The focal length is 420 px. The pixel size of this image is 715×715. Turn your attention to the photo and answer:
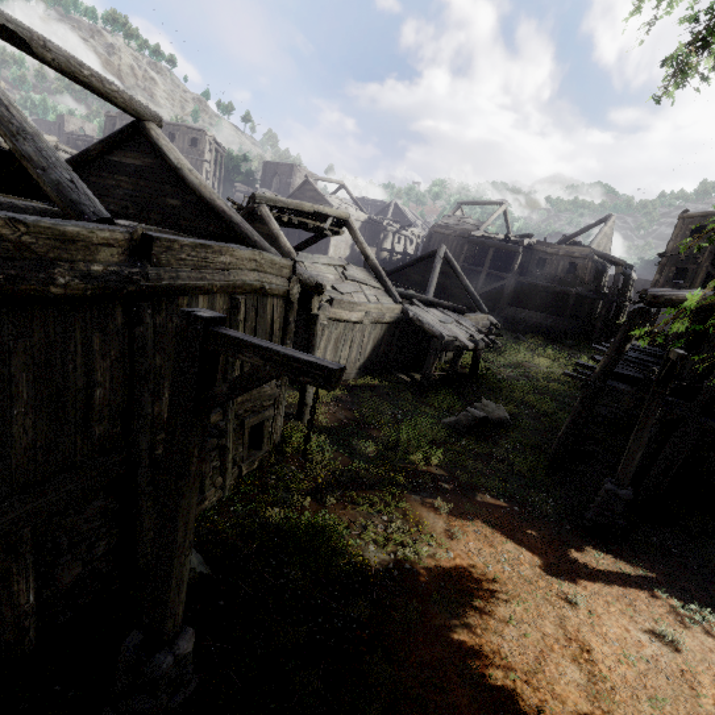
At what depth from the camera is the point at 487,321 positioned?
26003mm

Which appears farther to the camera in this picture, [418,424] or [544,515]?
[418,424]

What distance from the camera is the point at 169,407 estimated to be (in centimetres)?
378

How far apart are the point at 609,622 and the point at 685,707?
147 cm

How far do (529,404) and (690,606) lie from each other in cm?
1109

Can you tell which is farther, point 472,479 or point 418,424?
point 418,424

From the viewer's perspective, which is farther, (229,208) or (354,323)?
(354,323)

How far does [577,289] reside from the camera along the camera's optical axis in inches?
1267

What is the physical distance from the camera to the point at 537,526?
33.9 feet

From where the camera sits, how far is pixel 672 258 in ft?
98.0

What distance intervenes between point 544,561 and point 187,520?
8.03 metres

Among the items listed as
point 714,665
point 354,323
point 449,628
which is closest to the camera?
point 449,628

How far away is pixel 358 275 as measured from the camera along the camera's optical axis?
17.8 m

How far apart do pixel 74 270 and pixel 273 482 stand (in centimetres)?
620

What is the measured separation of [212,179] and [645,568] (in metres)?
50.5

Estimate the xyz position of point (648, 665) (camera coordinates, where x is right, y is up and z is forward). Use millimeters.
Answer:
(4813, -5114, 7093)

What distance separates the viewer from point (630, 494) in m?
10.2

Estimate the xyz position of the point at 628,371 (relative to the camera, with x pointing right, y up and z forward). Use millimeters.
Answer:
(9263, -500, 14830)

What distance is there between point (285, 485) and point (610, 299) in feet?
101

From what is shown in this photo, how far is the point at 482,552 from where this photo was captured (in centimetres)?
887

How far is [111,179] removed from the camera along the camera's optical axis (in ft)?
34.7

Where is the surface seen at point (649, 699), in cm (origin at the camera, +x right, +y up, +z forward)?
(441, -519, 647)

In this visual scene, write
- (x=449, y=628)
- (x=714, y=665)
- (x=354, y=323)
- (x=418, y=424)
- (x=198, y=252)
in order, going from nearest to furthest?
(x=198, y=252), (x=449, y=628), (x=714, y=665), (x=418, y=424), (x=354, y=323)
